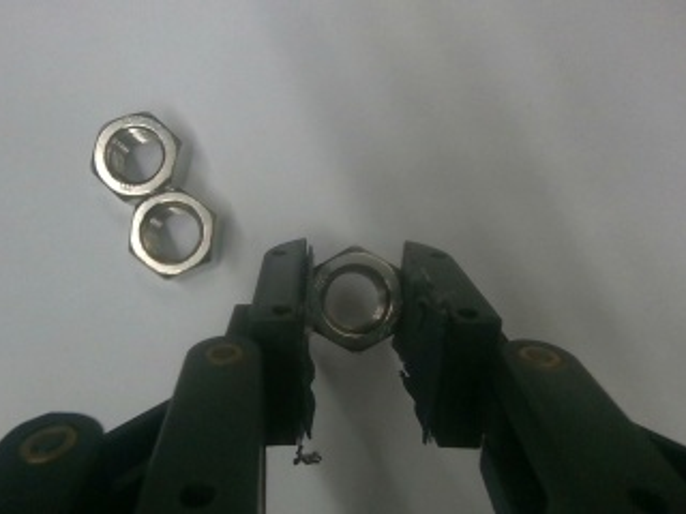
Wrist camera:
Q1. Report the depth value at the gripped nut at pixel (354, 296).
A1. 94 millimetres

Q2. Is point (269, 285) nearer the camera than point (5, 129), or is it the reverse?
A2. point (269, 285)

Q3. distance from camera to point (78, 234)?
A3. 120 millimetres

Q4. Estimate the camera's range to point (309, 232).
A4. 126 millimetres

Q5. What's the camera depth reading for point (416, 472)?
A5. 124 millimetres

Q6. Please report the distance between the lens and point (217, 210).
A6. 124 millimetres

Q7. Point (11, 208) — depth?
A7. 119 millimetres

